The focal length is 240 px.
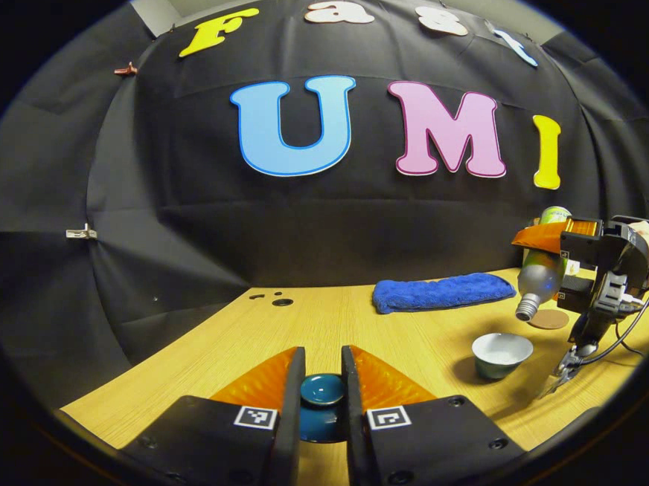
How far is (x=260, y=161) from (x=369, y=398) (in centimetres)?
62.1

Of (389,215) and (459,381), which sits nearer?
(459,381)

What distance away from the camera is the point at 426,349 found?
324mm

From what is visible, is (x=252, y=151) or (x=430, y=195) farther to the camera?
(x=430, y=195)

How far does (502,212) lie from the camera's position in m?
0.624

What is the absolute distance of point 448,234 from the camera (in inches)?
25.97

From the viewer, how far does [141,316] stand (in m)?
0.503

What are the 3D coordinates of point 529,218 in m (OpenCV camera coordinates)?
(0.731, -0.096, 0.620)

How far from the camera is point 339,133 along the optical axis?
566 mm

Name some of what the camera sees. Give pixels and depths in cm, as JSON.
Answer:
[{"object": "blue towel", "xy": [442, 291], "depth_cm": 53.5}, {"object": "black cloth wall", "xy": [309, 235], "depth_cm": 67.6}]

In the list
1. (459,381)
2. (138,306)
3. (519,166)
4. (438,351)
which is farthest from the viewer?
(519,166)

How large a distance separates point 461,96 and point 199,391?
0.965 m

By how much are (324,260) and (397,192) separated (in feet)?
1.000

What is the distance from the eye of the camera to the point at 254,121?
544 mm

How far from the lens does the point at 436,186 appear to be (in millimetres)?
614

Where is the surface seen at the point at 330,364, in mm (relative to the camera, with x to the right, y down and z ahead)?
(8, 199, 308)

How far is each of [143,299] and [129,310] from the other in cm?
6.4

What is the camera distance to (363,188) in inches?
24.60
